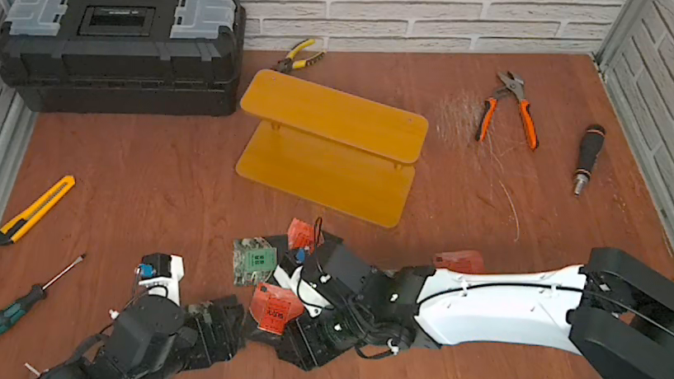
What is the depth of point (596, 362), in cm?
46.2
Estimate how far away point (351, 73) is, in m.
1.210
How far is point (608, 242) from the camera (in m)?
0.971
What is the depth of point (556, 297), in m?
0.507
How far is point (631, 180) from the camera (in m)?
1.046
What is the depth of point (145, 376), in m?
0.633
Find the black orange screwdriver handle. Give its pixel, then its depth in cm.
(592, 142), 107.8 cm
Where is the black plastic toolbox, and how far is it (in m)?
(89, 44), 1.007 m
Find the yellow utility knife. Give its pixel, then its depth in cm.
(11, 231), 96.1 cm
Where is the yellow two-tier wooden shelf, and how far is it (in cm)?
(316, 142), 94.2 cm
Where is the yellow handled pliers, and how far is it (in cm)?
(289, 63), 121.2 cm
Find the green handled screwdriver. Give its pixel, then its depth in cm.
(3, 320), 85.8 cm
